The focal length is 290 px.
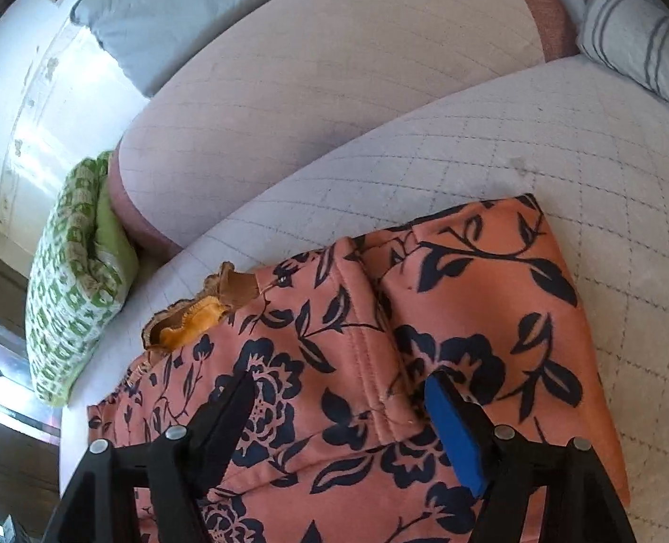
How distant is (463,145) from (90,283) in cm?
55.3

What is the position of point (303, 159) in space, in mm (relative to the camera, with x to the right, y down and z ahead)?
(-39, -145, 360)

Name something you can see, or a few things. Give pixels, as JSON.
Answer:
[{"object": "striped cushion", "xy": [640, 42]}]

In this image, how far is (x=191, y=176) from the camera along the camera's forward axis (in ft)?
1.241

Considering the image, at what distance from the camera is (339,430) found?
13.0cm

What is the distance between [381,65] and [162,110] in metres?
0.314

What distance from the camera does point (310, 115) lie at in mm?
328

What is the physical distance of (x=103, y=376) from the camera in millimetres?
372

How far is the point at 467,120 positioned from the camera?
0.238m

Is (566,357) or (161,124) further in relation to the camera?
(161,124)

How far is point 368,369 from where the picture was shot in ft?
0.456

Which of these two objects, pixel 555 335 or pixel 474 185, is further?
pixel 474 185

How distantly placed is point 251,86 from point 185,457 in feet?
1.264

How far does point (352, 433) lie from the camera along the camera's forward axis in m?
0.127

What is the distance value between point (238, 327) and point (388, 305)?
10.4 centimetres

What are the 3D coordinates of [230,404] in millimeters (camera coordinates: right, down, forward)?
(-35, 44, 87)

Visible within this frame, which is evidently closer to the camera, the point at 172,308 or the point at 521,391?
the point at 521,391

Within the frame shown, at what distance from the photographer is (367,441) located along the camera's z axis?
0.404 ft
